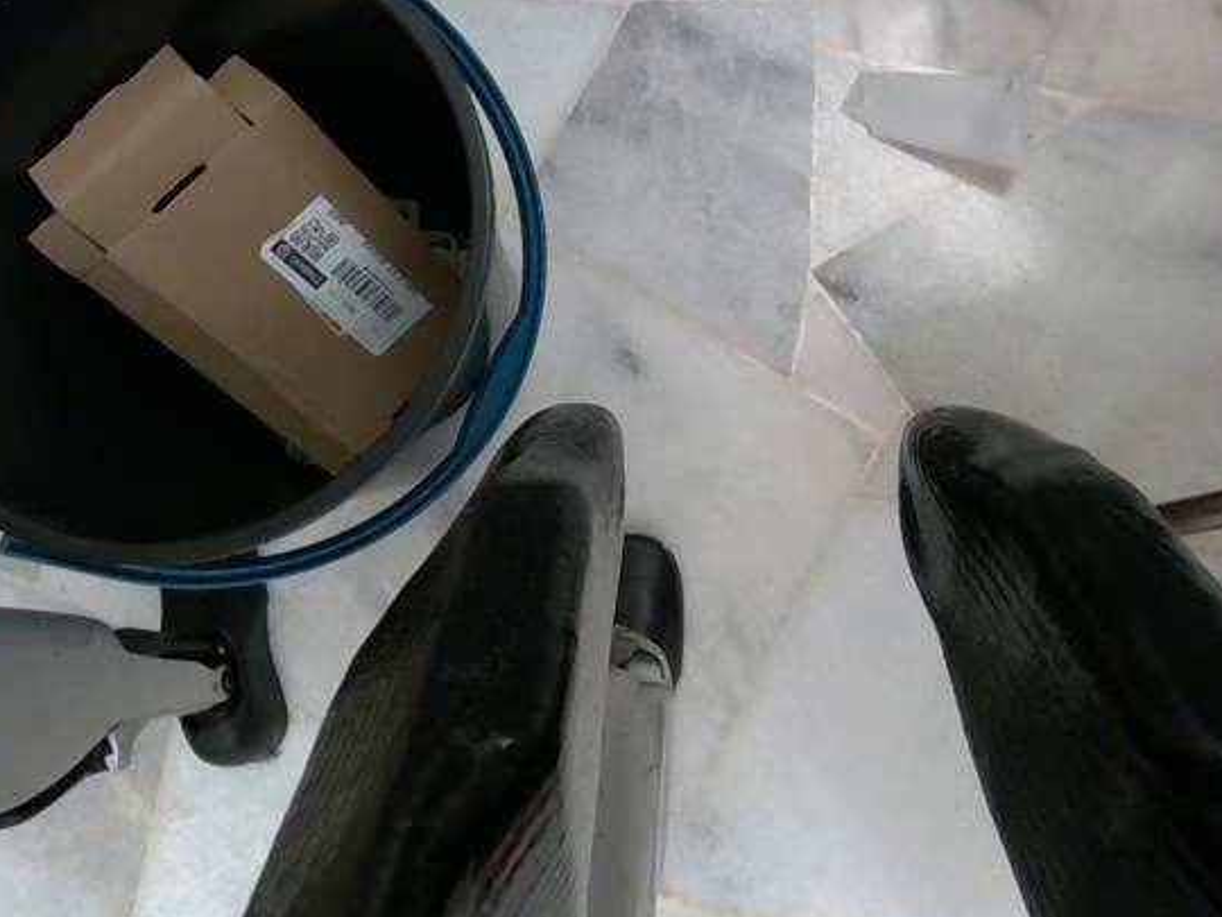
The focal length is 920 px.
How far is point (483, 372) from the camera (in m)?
0.482
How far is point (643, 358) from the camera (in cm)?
66.8
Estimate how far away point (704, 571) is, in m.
0.649
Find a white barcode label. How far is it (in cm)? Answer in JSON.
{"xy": [320, 254], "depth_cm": 55.1}
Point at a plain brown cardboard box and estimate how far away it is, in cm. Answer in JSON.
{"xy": [164, 245], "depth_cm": 51.1}
